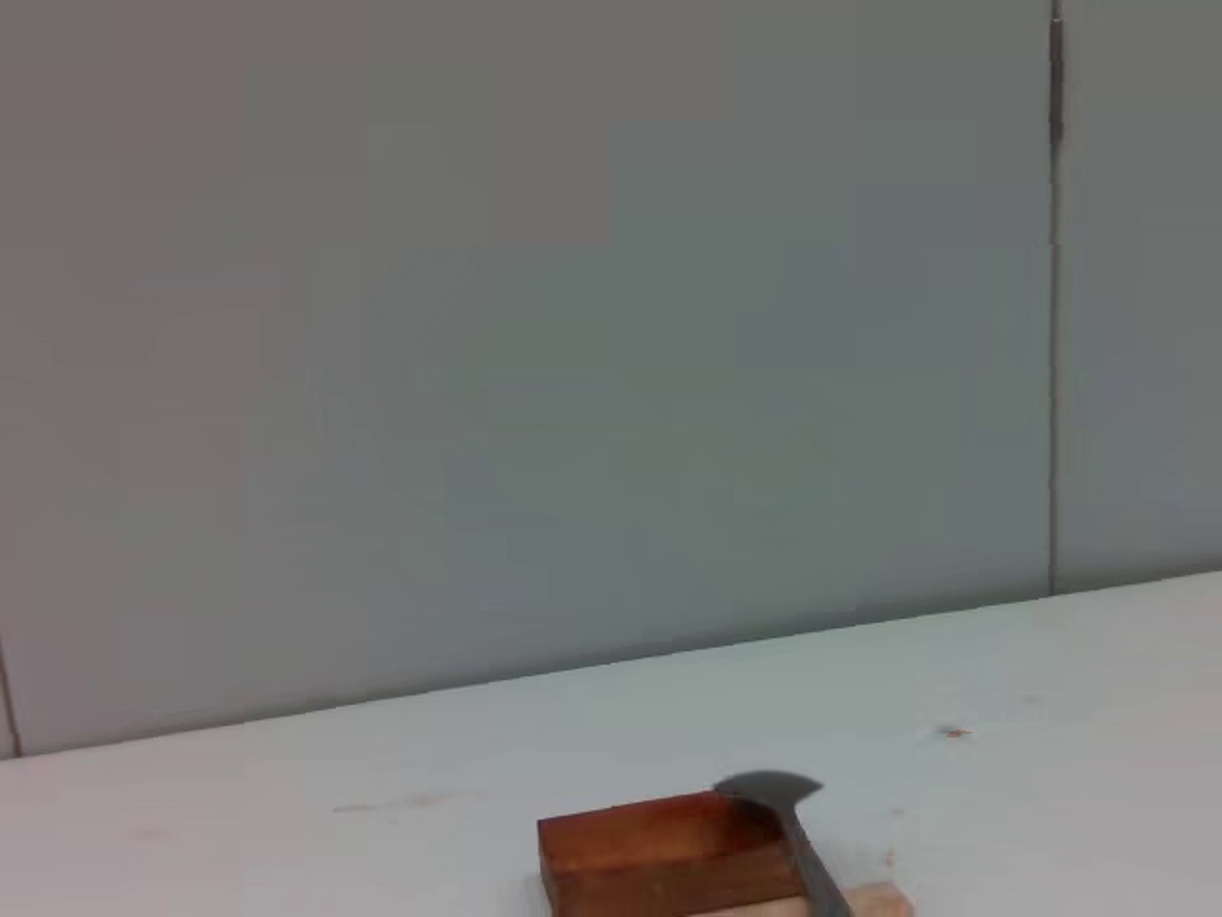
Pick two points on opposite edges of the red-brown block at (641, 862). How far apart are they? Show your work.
Actual size ≈ 5.9 cm
Opposite edges: (545, 878), (784, 839)
Size in pixels = √((784 - 545)² + (878 - 839)²) = 242 px
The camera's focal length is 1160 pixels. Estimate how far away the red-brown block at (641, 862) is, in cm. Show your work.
Depth = focal length · actual size / size in pixels = 1160 · 5.9 / 242 = 28.3 cm
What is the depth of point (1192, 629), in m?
0.43
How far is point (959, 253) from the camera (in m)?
0.44
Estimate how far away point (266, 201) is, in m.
0.39
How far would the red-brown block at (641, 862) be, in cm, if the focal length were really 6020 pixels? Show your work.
Depth = focal length · actual size / size in pixels = 6020 · 5.9 / 242 = 146.8 cm
